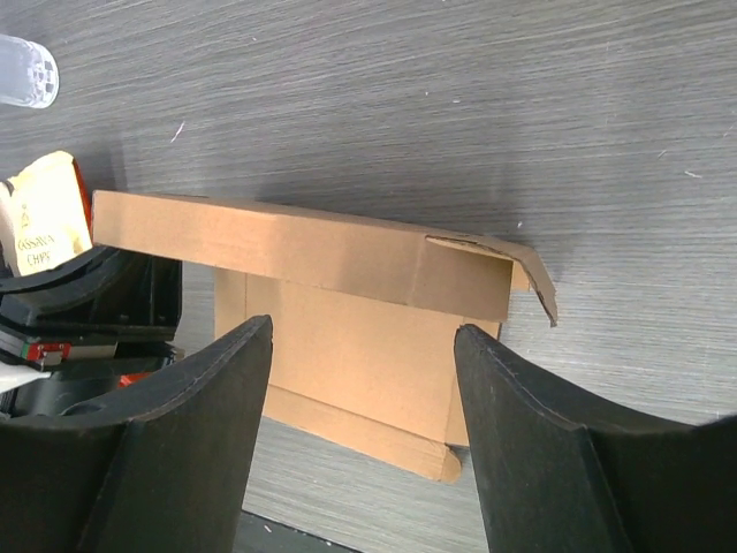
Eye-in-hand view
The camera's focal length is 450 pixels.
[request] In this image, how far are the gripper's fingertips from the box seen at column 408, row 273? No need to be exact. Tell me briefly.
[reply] Something like 4 cm.
